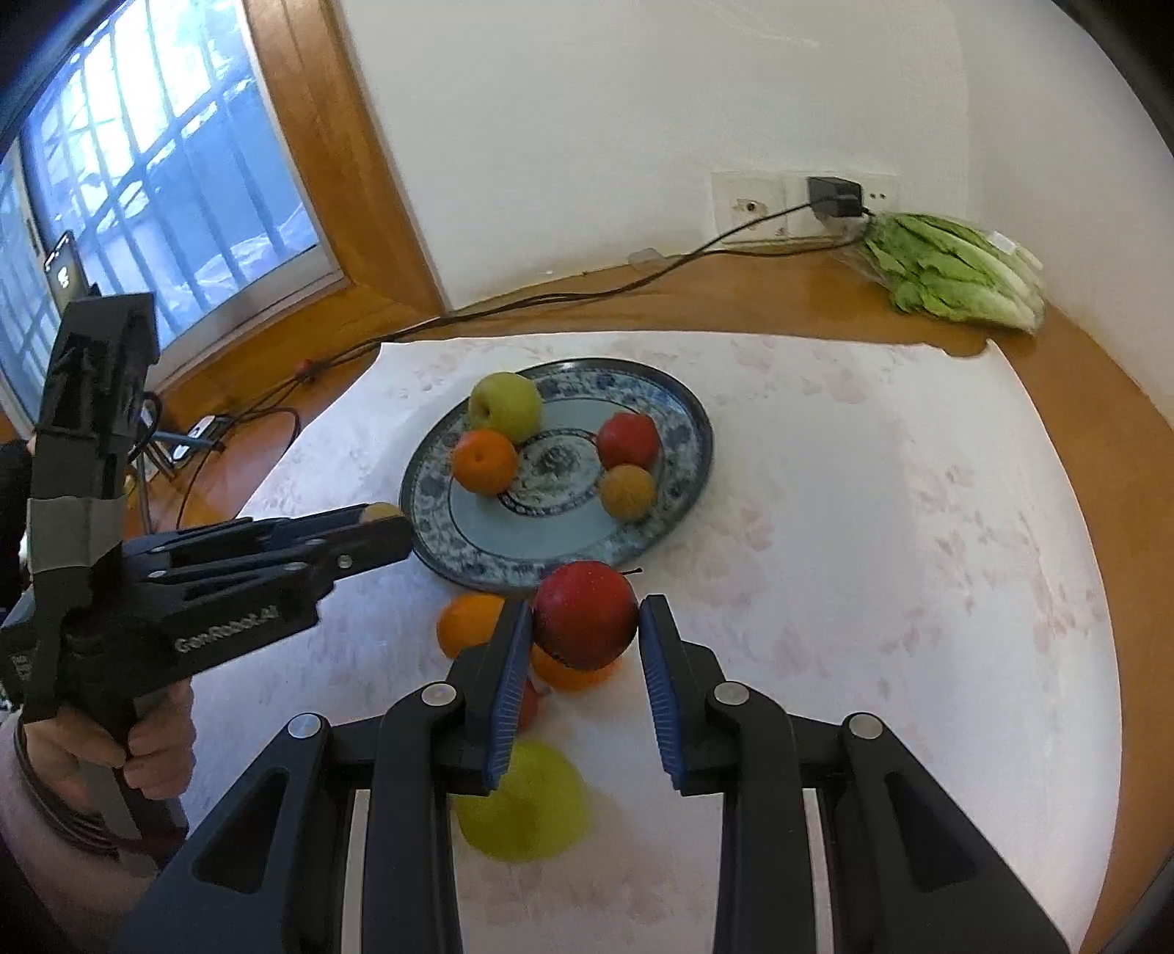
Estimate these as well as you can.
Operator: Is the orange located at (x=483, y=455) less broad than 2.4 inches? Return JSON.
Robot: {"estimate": true}
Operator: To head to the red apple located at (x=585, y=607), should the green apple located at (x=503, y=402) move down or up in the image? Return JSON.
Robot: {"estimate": "down"}
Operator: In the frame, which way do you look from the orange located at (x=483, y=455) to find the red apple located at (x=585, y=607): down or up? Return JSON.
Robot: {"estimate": "down"}
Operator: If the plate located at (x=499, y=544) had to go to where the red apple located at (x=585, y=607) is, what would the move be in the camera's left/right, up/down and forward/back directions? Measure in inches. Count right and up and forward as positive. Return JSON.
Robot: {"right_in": 1.7, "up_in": -0.1, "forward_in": -4.3}
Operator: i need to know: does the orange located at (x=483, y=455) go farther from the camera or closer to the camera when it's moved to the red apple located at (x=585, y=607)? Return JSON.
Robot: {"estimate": "closer"}
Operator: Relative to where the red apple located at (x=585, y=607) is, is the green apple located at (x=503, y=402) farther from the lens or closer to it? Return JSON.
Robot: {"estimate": "farther"}
